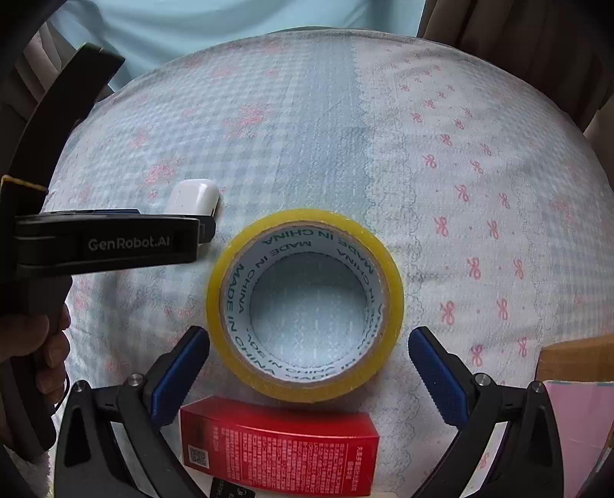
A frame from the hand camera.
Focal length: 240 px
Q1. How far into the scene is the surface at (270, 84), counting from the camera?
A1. Around 18.9 centimeters

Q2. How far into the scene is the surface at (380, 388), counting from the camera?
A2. Around 11.5 centimeters

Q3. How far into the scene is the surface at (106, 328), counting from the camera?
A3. Around 14.2 centimeters

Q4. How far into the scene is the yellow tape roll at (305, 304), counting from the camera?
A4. Around 13.3 centimeters

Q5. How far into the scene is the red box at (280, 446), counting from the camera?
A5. Around 7.7 centimeters

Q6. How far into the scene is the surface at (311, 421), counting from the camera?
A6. Around 9.7 centimeters

